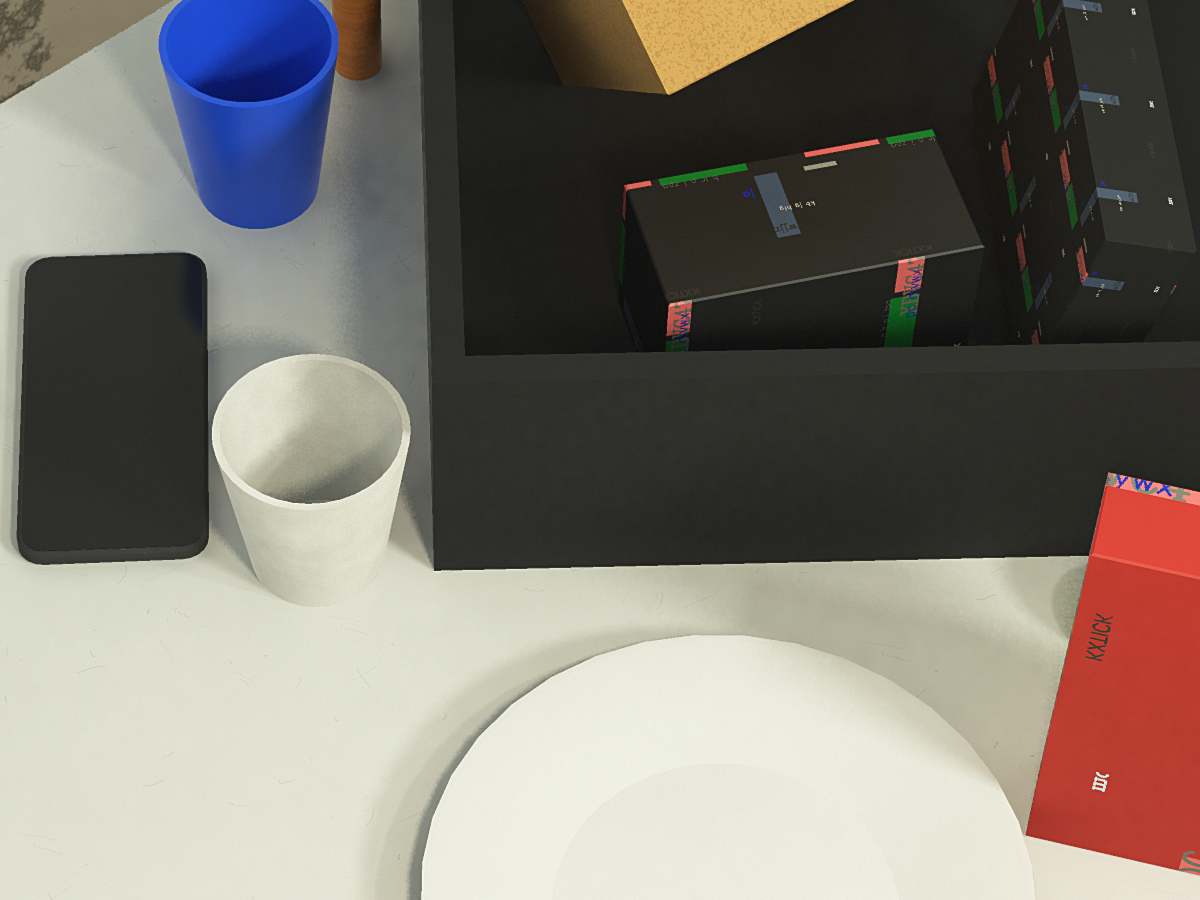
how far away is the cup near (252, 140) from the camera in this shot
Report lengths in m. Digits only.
1.50

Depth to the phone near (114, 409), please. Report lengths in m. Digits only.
1.48

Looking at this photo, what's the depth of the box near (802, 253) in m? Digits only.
1.46

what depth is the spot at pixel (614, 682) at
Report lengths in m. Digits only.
1.40

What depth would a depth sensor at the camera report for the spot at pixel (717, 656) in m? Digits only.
1.41

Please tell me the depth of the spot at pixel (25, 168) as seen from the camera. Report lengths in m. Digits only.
1.58

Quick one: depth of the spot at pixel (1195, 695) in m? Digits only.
1.29

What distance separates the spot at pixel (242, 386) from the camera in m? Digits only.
1.40

